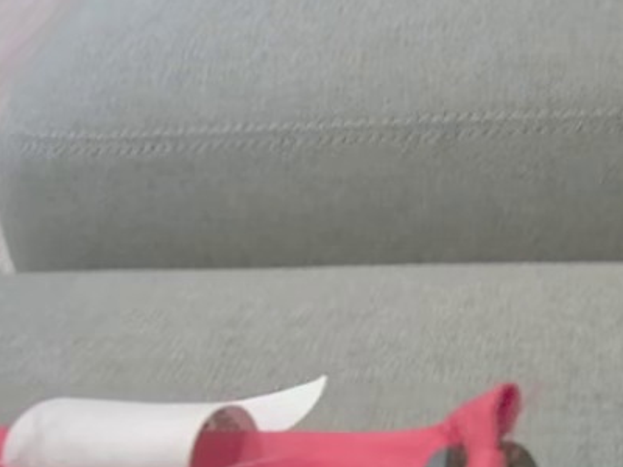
the point at [570, 435] z distance from camera ... 183 mm
nearer to lens (the point at [469, 371] / the point at [94, 310]) ... the point at [469, 371]
the point at [309, 419] z distance from camera ... 207 mm
depth of the point at [119, 101] ... 463 mm
more distant: the point at [318, 315] or the point at [363, 403] ... the point at [318, 315]
measured distance the point at [363, 403] to the point at [94, 310] ... 116 mm
